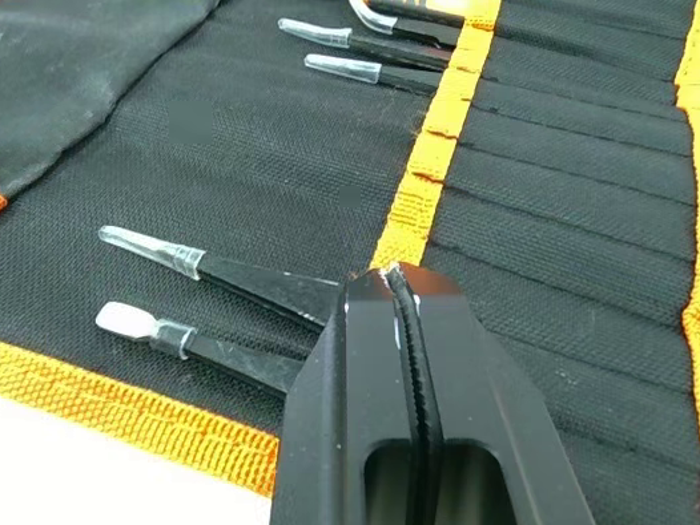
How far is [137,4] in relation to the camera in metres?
0.17

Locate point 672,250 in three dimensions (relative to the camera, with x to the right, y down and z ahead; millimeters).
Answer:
(73, -3, 118)

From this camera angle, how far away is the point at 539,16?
170 mm

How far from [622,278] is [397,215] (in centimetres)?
5.1

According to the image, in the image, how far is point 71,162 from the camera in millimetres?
130

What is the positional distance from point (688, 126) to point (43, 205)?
0.552ft

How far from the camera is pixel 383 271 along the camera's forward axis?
100mm

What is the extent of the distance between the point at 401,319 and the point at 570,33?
0.14 metres

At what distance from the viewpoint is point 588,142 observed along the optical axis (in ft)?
0.45

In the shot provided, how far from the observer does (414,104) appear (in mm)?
148

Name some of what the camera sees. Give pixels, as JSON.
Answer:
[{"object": "clear-tipped tweezer", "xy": [225, 274]}]

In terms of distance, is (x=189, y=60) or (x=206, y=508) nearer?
(x=206, y=508)

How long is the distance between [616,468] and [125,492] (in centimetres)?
8.4

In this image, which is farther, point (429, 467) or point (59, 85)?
point (59, 85)

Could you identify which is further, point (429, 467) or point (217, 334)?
point (217, 334)

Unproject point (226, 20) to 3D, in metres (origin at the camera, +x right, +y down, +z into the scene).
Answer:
(-0.042, -0.083, 0.174)

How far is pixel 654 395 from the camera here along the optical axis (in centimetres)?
9.9

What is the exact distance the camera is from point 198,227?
4.89 inches
